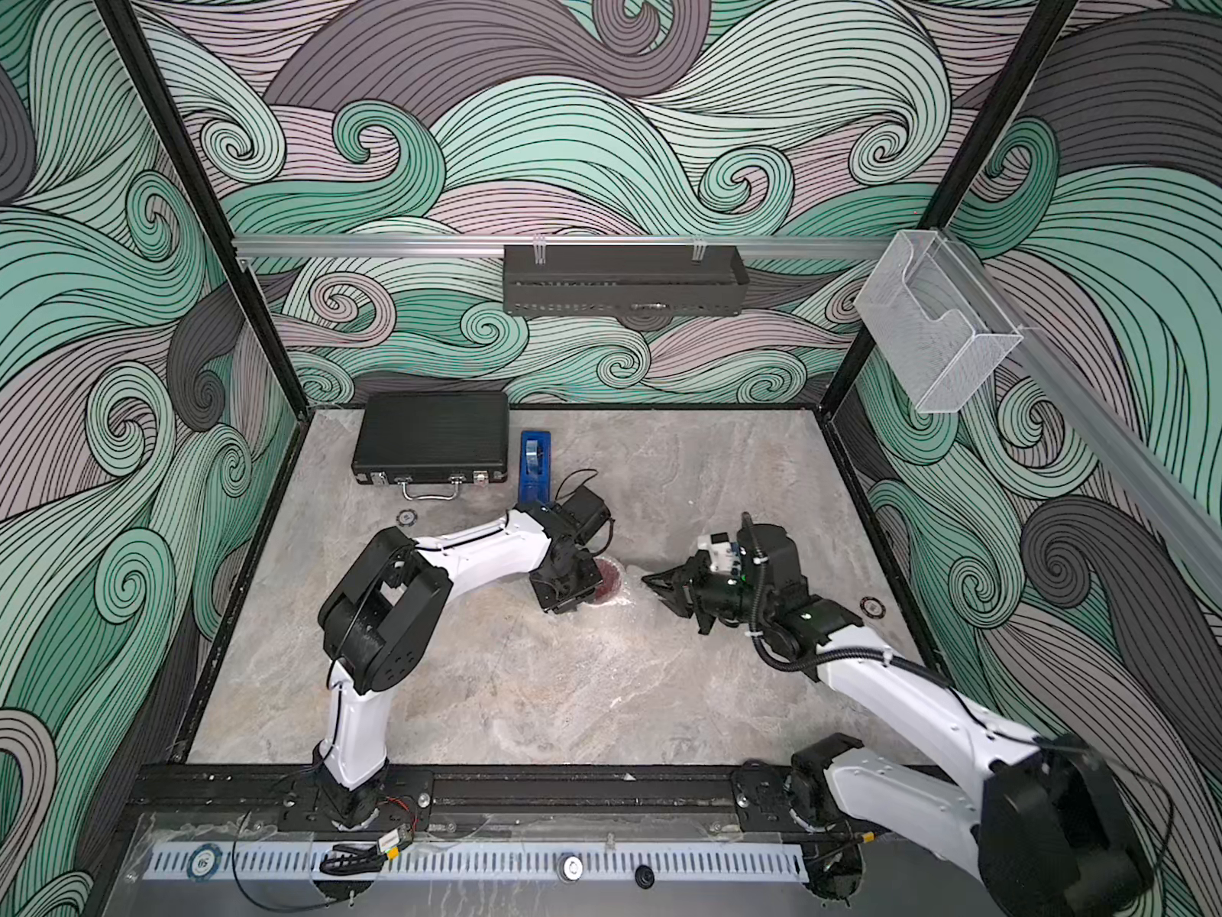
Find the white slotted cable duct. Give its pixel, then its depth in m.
(408, 863), 0.710 m
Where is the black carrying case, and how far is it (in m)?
(467, 442), 1.101 m
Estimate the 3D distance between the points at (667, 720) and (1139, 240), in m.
0.825
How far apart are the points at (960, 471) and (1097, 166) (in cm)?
43.8
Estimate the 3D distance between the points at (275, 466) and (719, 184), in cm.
101.2
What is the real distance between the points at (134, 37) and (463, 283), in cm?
55.8
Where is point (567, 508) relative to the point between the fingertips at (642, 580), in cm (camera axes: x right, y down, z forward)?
-11.2, -11.0, -5.2
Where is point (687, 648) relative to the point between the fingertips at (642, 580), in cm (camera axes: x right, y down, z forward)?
8.7, 12.7, 7.7
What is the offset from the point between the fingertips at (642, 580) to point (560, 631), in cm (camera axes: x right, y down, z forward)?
-11.7, 10.6, 9.6
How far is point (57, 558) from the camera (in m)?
0.651
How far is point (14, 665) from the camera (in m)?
0.598
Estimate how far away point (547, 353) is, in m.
1.166
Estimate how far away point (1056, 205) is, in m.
0.734
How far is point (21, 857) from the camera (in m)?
0.602
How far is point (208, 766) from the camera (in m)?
0.791
